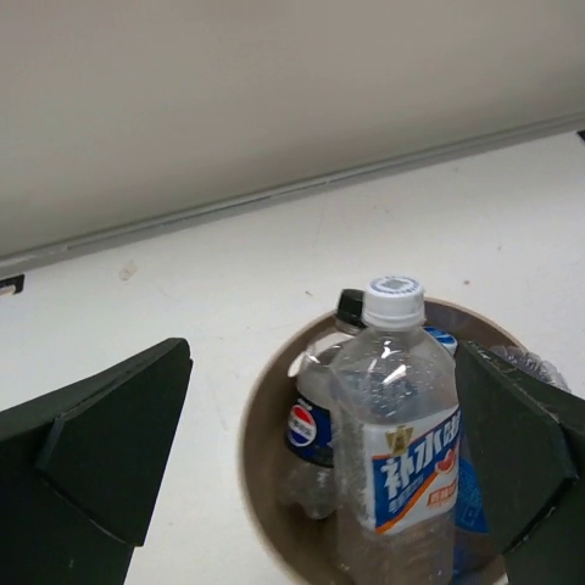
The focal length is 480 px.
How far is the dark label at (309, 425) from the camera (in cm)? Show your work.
Actual span ≈ 3.9 cm
Endpoints: (309, 401), (309, 461)
Apparent span = 461 - 401 = 60 px
Depth = focal length · actual span / apparent span = 480 · 3.9 / 60 = 31.2 cm
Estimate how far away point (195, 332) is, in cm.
61.7
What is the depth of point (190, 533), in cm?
48.8
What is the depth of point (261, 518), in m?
0.293
